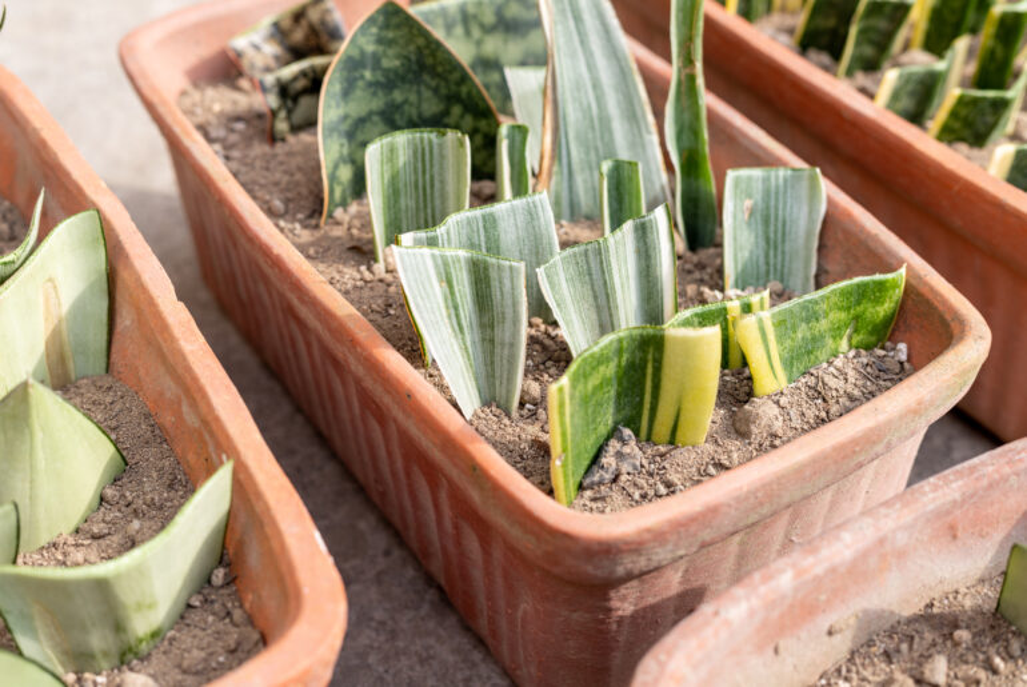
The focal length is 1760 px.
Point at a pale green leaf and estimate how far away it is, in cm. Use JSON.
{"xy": [614, 280], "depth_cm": 70.9}
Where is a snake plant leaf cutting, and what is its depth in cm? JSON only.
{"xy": [631, 396], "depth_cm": 67.9}
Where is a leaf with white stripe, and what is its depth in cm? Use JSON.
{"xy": [470, 320], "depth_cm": 69.5}
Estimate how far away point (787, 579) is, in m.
0.614
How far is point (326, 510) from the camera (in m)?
0.834
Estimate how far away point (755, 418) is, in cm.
69.3
